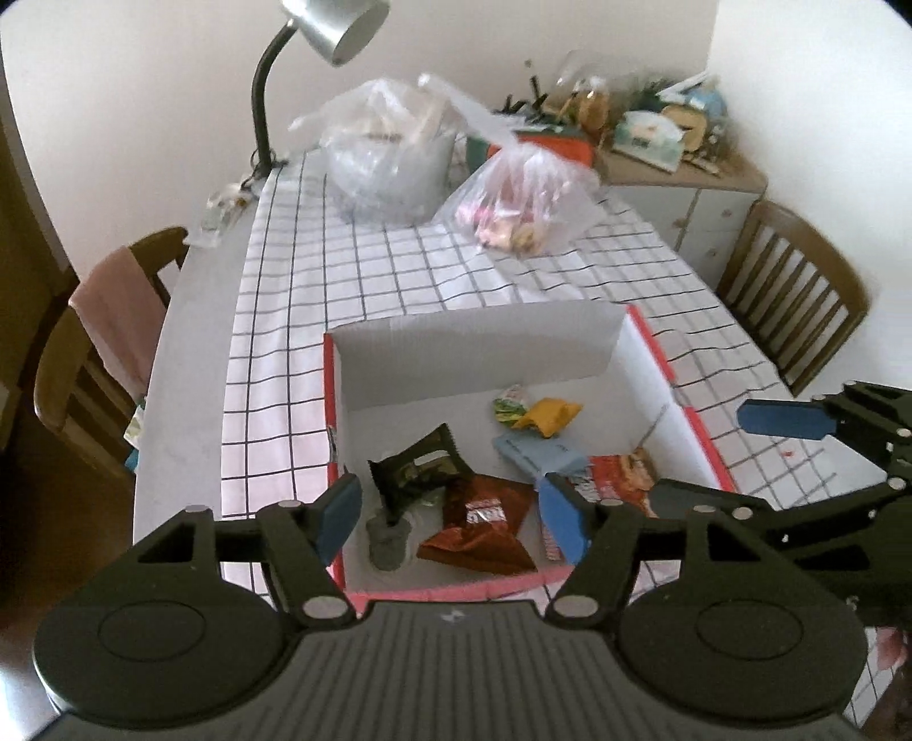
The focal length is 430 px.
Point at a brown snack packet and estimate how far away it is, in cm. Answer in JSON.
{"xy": [485, 511], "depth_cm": 29.8}
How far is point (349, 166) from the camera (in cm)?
55.2
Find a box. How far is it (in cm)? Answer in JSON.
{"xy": [400, 377], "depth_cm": 39.1}
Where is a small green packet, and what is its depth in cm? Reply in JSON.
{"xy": [428, 464], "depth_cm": 33.2}
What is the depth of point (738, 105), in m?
0.826
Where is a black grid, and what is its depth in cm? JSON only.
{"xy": [314, 271], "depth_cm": 55.5}
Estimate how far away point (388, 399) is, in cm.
41.0
